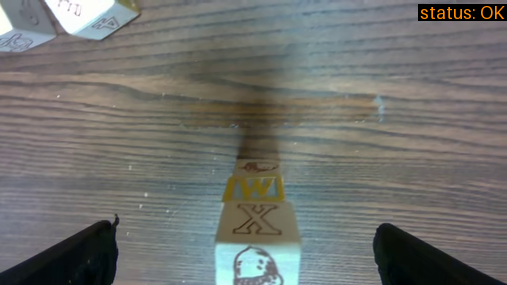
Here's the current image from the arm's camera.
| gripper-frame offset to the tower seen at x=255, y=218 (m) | right: 0.002, then up: 0.000, then forward: 0.009 |
